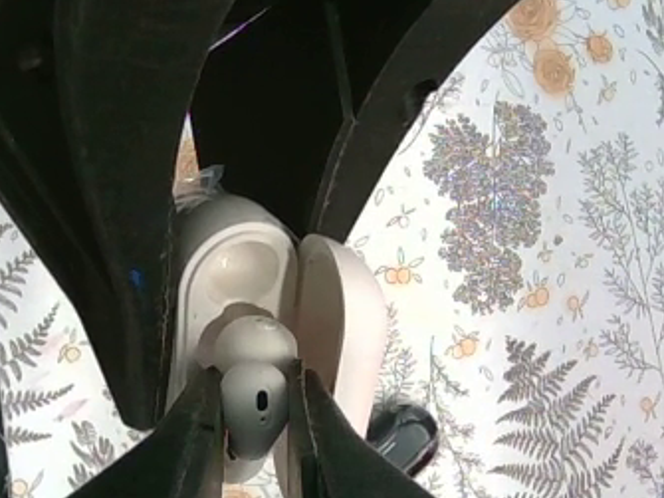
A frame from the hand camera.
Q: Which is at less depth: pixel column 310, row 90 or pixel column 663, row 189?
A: Pixel column 310, row 90.
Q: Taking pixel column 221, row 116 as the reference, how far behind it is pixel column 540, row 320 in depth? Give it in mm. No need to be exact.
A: Around 333 mm.
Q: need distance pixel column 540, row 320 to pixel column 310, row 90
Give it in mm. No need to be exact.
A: Around 389 mm.
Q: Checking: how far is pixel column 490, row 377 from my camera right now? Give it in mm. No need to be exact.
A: Around 482 mm.
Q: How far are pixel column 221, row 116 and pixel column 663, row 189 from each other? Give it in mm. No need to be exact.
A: Around 442 mm.
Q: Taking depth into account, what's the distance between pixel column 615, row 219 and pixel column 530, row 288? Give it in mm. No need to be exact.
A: Around 78 mm.
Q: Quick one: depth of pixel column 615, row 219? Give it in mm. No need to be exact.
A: Around 520 mm.
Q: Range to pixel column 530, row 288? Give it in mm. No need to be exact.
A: Around 495 mm.
